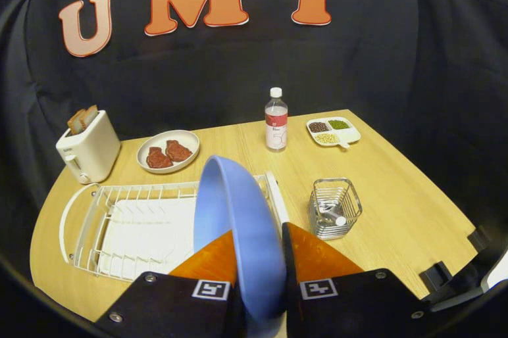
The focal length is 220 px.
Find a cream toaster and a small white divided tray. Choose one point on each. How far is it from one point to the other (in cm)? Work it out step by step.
Cream toaster: at (89, 151), depth: about 40.7 cm
Small white divided tray: at (333, 131), depth: about 63.5 cm
Gap across the image: about 65.3 cm
Depth gap = 63.5 - 40.7 = 22.8 cm
Distance = sqrt(gap across the image^2 + depth gap^2) = sqrt(65.3^2 + 22.8^2) = 69.2 cm
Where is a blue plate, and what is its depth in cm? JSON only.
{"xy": [235, 220], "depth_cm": 9.8}
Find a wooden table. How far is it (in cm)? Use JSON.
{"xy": [396, 207], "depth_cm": 37.3}
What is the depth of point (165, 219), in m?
0.377
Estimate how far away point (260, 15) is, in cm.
60.2
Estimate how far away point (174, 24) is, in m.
0.565
